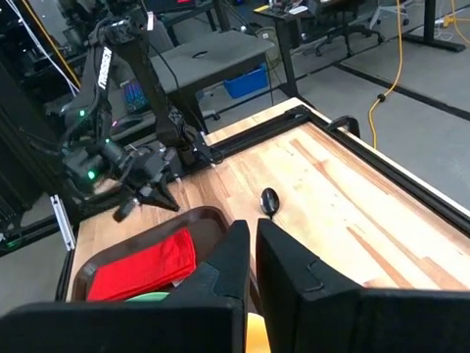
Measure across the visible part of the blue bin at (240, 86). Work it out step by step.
Real size ≈ 45.0 cm
Edges: (227, 91), (267, 74)
Apparent size = sqrt((267 - 227)^2 + (91 - 74)^2) = 43 px
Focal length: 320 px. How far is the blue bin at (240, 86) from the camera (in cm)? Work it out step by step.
Depth = focal length * real size / apparent size = 320 * 45.0 / 43 = 334.9 cm
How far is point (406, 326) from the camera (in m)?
0.04
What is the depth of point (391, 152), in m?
2.03
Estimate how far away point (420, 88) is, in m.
2.48
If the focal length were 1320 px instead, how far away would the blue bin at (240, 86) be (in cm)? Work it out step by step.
Depth = focal length * real size / apparent size = 1320 * 45.0 / 43 = 1381.4 cm
